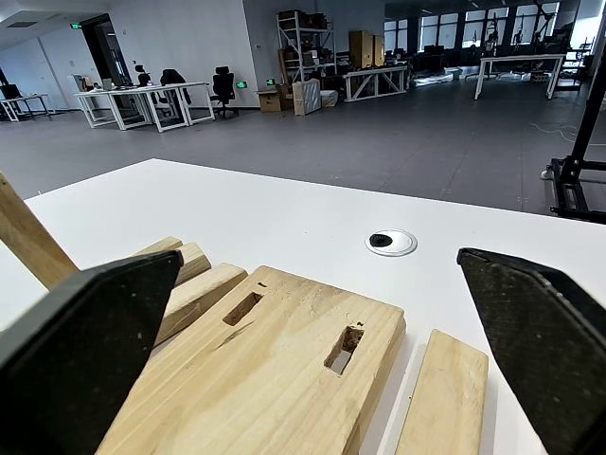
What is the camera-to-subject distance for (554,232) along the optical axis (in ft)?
1.050

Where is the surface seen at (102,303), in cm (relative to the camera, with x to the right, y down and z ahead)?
(-4.7, 1.4, 6.3)

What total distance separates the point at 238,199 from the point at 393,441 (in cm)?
41.1

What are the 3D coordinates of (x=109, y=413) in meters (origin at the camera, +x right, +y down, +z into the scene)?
(-0.047, 0.039, 0.065)

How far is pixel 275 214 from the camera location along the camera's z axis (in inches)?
16.62

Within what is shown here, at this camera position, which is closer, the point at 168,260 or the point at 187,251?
the point at 168,260

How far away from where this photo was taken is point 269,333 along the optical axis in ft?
0.633

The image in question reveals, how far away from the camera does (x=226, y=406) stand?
15.5 cm

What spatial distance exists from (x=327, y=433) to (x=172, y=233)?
0.350m

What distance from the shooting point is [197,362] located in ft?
0.587

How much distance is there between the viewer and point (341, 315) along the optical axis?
0.202 metres

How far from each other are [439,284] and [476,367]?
4.27 inches

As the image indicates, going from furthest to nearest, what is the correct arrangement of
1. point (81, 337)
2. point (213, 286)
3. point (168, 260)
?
point (213, 286) > point (168, 260) > point (81, 337)

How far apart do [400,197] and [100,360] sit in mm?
415

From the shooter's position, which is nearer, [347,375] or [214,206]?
[347,375]

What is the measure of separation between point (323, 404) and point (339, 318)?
0.058 m

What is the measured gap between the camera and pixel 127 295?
7.0 cm

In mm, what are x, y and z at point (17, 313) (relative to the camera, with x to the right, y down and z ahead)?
(-282, 68, 270)

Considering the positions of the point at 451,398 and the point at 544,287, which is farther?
the point at 451,398

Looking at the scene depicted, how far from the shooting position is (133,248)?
37.7 cm

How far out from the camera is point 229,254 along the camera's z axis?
34.2 cm

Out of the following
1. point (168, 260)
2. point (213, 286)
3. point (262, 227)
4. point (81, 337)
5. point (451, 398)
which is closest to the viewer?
point (81, 337)

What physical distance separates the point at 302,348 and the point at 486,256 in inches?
5.07
